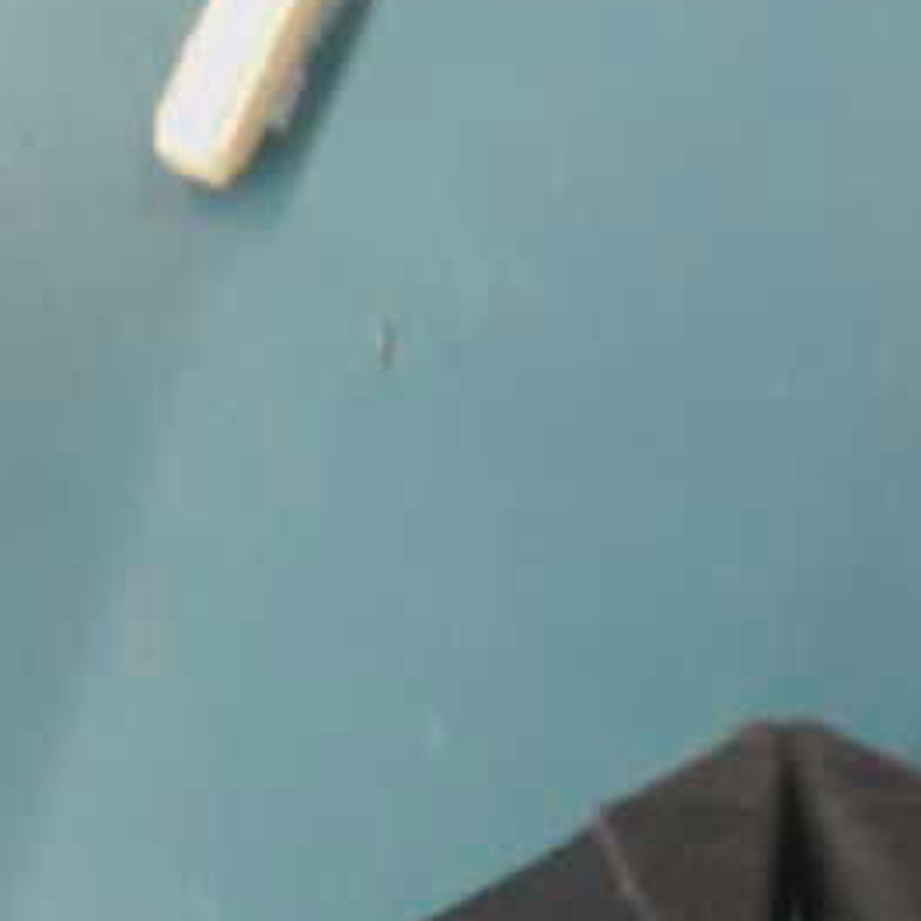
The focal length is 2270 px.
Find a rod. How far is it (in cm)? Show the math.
Position in the image: (252, 36)
Edges: (197, 12), (309, 68)
Apparent size = √((309 − 197)² + (68 − 12)²) = 125 px
Real size ≈ 1.0 cm
Depth = focal length × real size / apparent size = 2270 × 1.0 / 125 = 18.2 cm
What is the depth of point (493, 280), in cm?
19.5
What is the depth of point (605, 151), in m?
0.197
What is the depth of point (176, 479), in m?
0.191
